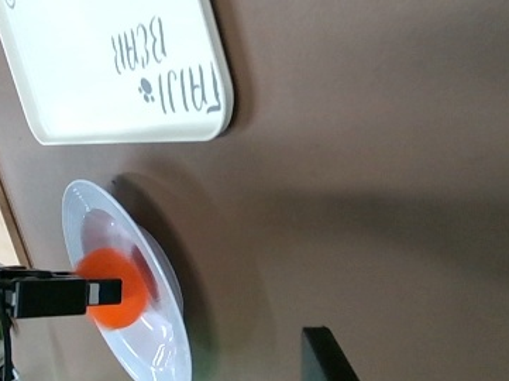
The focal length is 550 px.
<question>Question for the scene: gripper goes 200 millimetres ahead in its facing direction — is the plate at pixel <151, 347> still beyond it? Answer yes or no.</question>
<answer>Yes.</answer>
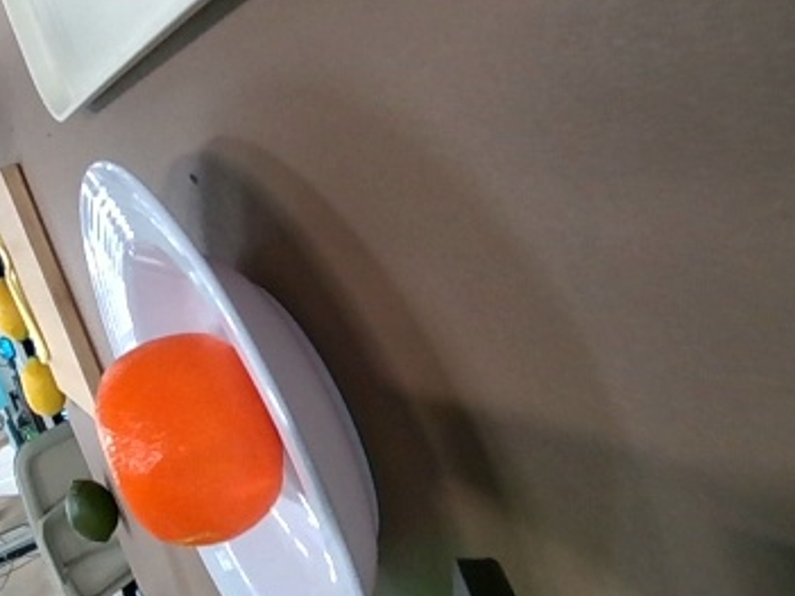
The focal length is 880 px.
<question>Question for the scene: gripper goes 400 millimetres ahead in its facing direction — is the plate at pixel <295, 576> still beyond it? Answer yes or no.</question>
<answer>No.</answer>
